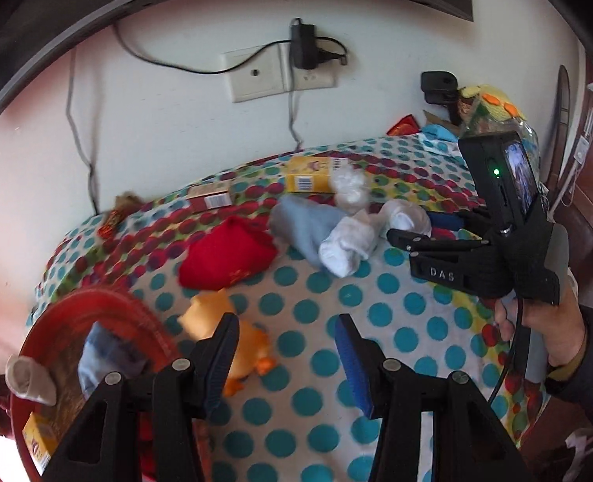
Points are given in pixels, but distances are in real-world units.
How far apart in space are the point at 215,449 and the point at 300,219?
225 mm

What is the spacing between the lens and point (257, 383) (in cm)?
17.0

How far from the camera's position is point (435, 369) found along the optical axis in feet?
0.528

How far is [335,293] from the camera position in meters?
0.225

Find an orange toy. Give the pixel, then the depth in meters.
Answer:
(247, 347), 0.158 meters

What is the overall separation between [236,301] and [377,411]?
0.614 feet

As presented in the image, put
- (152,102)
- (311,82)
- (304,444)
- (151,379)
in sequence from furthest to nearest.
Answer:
(311,82) → (152,102) → (304,444) → (151,379)

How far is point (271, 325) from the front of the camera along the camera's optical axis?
0.676ft

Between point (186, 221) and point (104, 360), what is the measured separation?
0.717 ft

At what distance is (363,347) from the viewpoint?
0.280 feet

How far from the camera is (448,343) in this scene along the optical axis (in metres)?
0.175

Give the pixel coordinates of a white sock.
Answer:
(29, 379)

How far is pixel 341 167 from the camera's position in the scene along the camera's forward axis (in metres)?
0.318

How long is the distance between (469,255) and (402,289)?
9.5 centimetres

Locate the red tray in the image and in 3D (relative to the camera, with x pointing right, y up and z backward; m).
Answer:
[106,300], at (-0.215, -0.065, -0.203)

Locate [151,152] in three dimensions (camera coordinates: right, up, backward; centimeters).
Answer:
(-22.8, 14.5, -31.4)

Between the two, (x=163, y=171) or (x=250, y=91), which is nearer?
(x=250, y=91)

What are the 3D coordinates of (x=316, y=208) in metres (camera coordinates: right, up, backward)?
(0.020, 0.033, -0.241)

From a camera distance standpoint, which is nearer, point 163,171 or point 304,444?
point 304,444

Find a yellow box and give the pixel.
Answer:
(39, 434)

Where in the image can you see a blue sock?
(106, 355)

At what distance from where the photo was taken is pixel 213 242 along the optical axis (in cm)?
21.3
